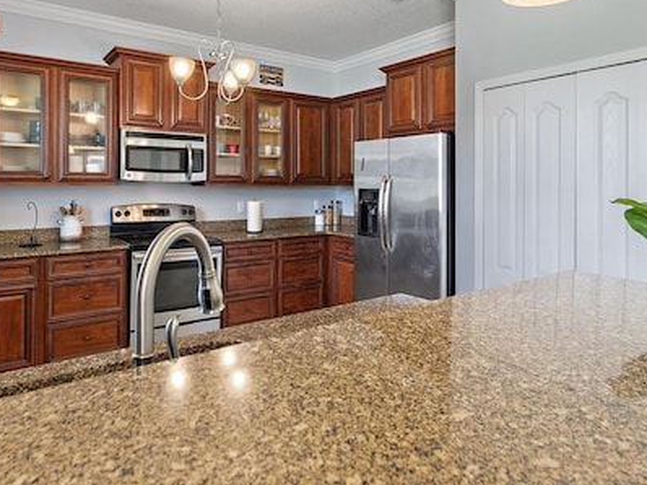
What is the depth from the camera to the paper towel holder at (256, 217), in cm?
453.7
